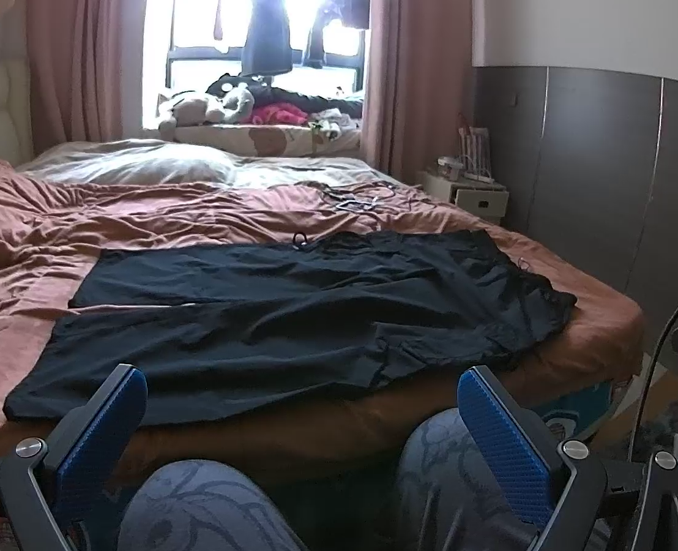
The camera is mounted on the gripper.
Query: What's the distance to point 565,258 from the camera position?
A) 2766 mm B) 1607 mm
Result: B)
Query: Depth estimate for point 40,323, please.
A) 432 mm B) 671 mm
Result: A)
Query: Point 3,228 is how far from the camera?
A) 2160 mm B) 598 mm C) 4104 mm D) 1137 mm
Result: B)
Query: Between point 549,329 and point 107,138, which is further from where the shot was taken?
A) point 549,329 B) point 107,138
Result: B)
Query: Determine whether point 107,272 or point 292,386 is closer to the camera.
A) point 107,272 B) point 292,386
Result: B)
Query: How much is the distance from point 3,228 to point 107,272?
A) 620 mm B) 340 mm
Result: B)
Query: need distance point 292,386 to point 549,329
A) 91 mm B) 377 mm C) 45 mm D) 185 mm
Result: B)
